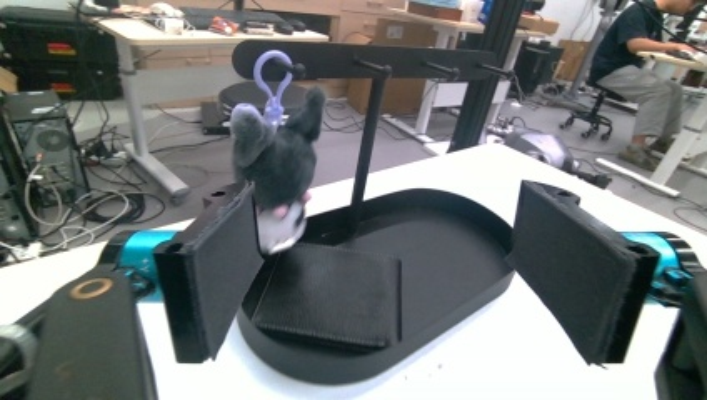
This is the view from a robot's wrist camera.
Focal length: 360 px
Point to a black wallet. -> (329, 295)
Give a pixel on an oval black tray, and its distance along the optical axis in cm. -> (467, 275), 36.2 centimeters
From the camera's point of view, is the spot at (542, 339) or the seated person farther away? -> the seated person
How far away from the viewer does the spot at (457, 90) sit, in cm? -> 231.3 centimeters
